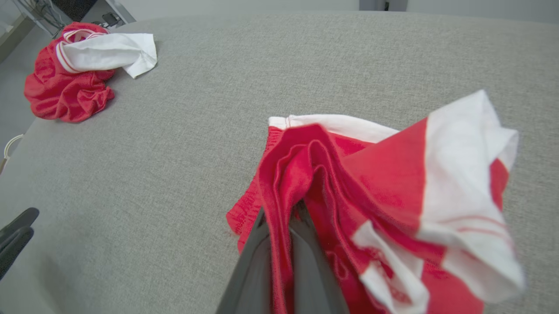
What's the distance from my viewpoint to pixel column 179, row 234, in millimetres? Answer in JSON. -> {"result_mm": 203}
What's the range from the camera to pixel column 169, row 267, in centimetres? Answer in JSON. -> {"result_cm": 19.7}
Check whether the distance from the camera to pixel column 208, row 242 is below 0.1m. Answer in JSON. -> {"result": false}
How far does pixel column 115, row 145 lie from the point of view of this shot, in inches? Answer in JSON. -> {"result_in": 10.8}
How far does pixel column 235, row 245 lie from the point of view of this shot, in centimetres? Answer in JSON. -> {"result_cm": 18.4}
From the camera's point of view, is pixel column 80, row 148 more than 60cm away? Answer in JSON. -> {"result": false}
